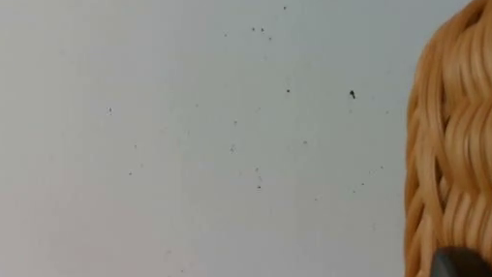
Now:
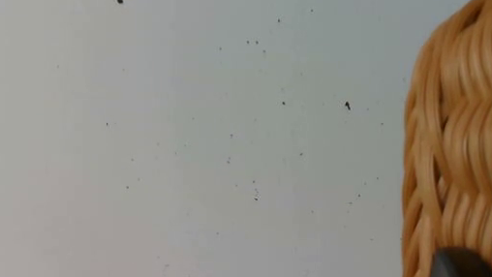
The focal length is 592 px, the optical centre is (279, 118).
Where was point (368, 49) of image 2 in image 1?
[373, 39]
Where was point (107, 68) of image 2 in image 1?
[110, 56]
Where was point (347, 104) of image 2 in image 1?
[352, 92]
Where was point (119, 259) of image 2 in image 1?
[121, 248]
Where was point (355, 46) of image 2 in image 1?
[361, 35]
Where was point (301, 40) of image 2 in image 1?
[306, 29]
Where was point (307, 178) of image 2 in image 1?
[311, 169]
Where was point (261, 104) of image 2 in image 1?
[264, 93]
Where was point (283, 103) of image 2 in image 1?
[287, 90]
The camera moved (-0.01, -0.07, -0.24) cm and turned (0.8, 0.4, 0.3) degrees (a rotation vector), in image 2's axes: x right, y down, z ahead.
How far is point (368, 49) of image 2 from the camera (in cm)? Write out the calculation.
Match in image 1: (373, 39)
Lens distortion: small
Without the rotation = (373, 39) rotated by (-0.8, -0.4, -0.3) degrees = (368, 47)
Shift in y = 47 - 49 = -2 px, too small to triangulate
Depth by eye ≈ 28.7 cm
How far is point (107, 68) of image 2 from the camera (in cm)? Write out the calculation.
Match in image 1: (110, 56)
Lens distortion: small
Without the rotation = (110, 56) rotated by (-0.8, -0.4, -0.3) degrees = (105, 65)
Shift in y = 65 - 68 = -3 px, too small to triangulate
Depth by eye ≈ 24.8 cm
